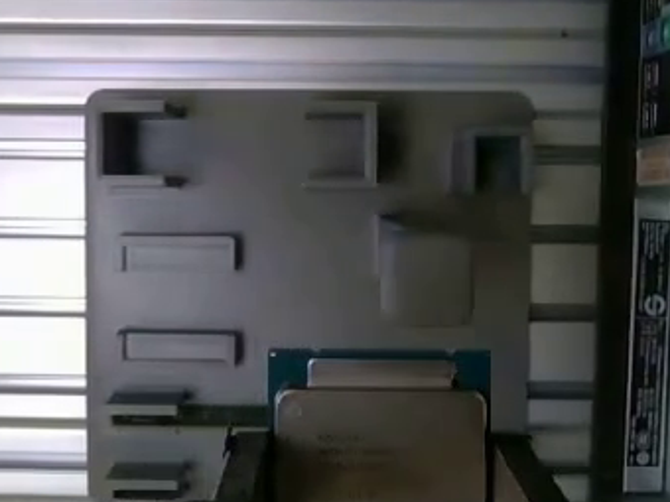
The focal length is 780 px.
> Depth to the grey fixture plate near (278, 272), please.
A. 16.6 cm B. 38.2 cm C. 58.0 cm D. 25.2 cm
B
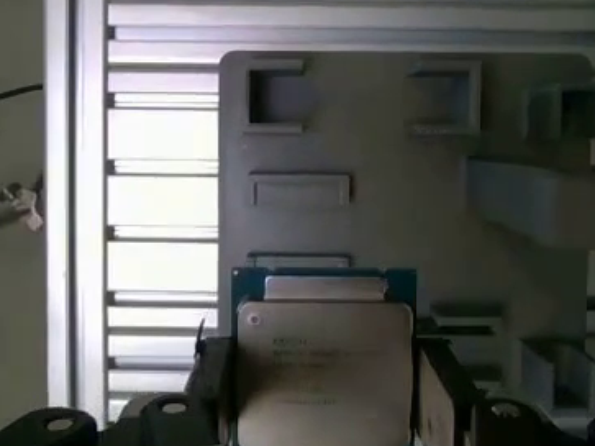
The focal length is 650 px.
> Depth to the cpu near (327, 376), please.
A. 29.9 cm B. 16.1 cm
B
